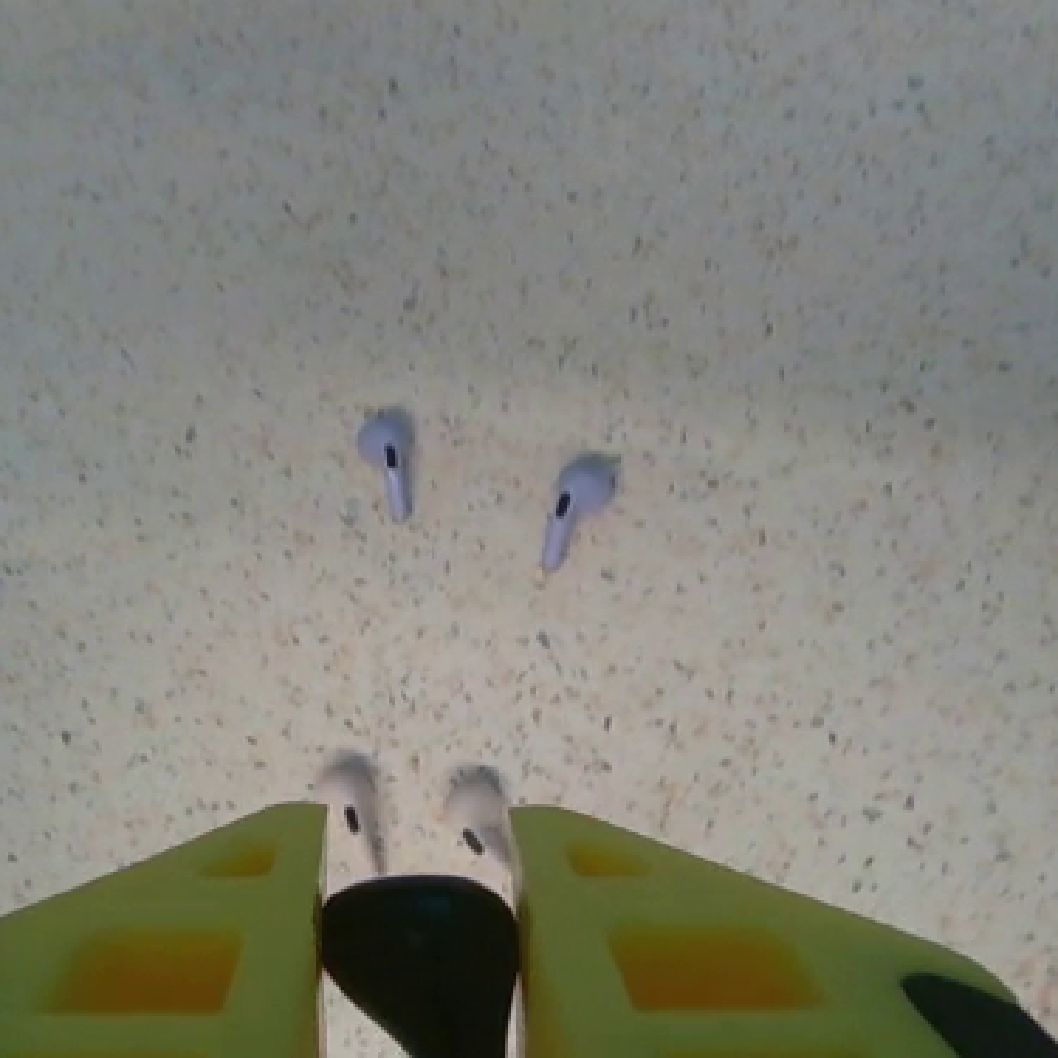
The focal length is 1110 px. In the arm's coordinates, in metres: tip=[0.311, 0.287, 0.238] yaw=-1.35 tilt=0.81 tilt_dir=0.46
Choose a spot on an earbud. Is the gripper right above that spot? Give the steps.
Earbud: at (585, 483)
Where the gripper would land: (421, 864)
Gap right in the picture ≈ -0.003 m
Gap up in the picture ≈ 0.097 m
Picture right, in the arm's axes = (cos(yaw), sin(yaw)) = (cos(-1.35), sin(-1.35)) = (0.219, -0.976)
Picture up, in the arm's axes = (-sin(yaw), cos(yaw)) = (0.976, 0.219)
Move = gap right × picture right + gap up × picture up = -0.003 × (0.219, -0.976) + 0.097 × (0.976, 0.219) = (0.094, 0.024) m
Target = tip + move = (0.311, 0.287) + (0.094, 0.024) = (0.405, 0.311) m
Distance to move = √(0.094² + 0.024²) = 0.097 m
Lined up (within 0.02 m)? 0.097 ≥ 0.02, so no
